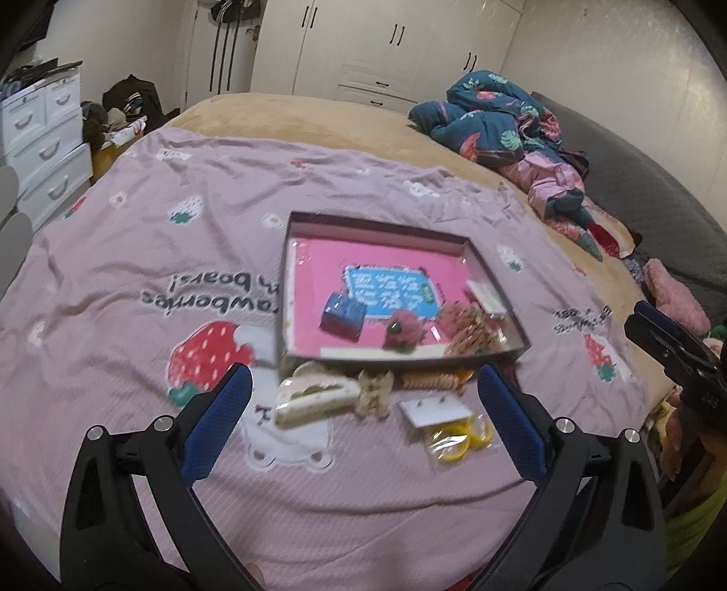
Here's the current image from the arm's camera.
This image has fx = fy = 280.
The white hair clip near x=314, y=398 has a depth from the camera of 9 inches.
The earring card near x=433, y=407 has a depth from the camera of 10 inches.
The beaded bow clip near x=472, y=328 is at a depth of 13 inches.
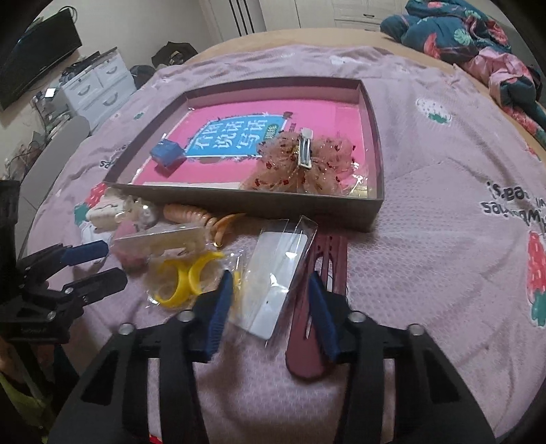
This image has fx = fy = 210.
The small blue case near x=167, y=154 has a depth from the camera of 9 inches.
The maroon hair clip near x=307, y=357 has a depth from the camera of 4 inches.
The point at x=234, y=268 is at a depth of 6 inches.
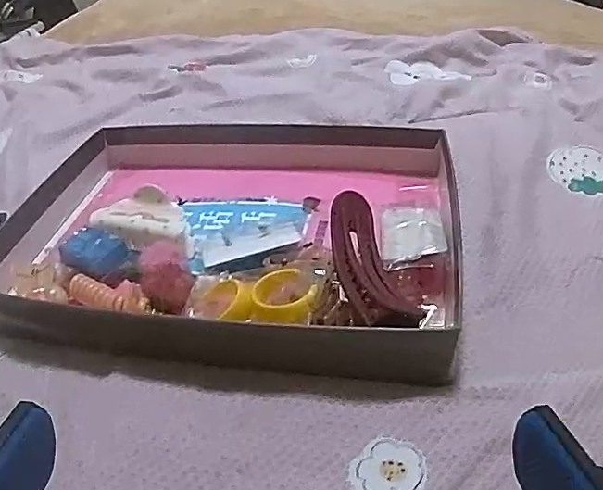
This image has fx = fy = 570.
The point at x=432, y=256 has a depth from the camera of 13 inches.
The point at x=33, y=285 has a depth from the camera of 13 inches.
The point at x=44, y=171 is at a depth of 19 inches.
